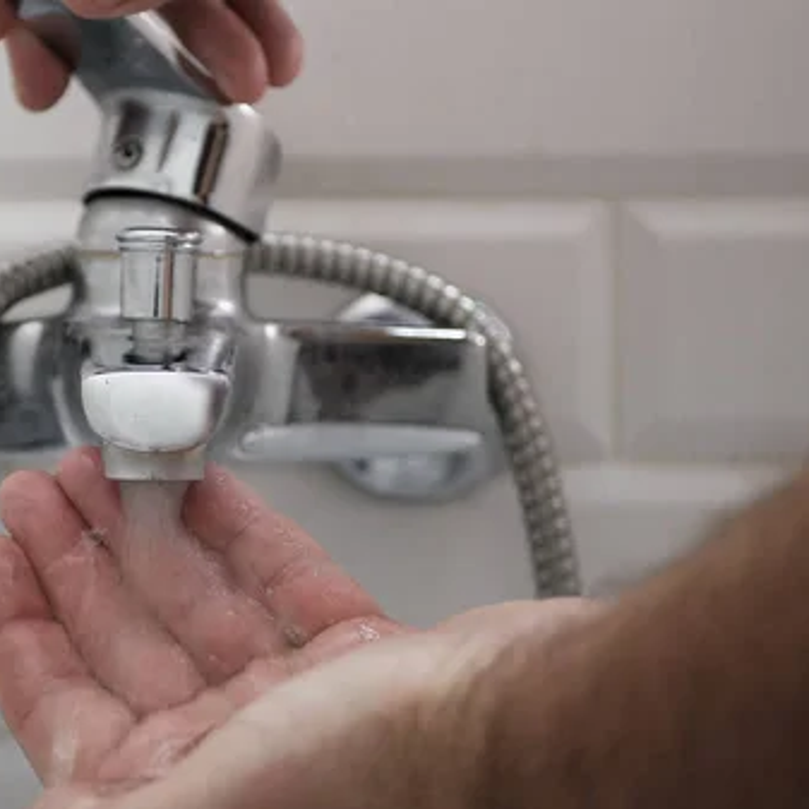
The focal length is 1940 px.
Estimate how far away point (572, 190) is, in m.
0.59
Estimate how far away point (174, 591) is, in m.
0.52
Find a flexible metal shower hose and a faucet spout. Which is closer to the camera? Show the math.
Flexible metal shower hose: at (498, 363), depth: about 54.9 cm
Faucet spout: at (157, 366), depth: about 47.9 cm
Comparison: 47.9 < 54.9
Answer: faucet spout
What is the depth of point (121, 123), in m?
0.51
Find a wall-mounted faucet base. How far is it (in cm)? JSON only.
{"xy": [325, 375], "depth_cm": 53.1}
